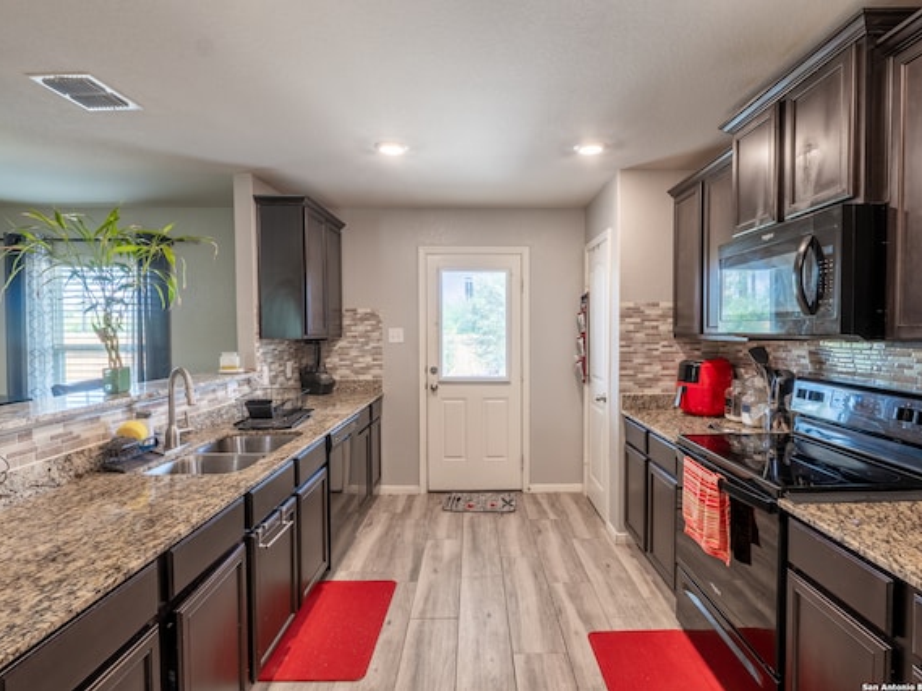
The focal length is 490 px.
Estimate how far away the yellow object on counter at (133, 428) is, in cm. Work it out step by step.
Endpoints: (116, 429), (150, 431)
True size ~ 13.5 cm
Size in the image = sqrt((150 - 116)**2 + (431 - 429)**2) = 34 px
Distance from the camera = focal length * true size / size in the image = 490 * 13.5 / 34 = 194.6 cm
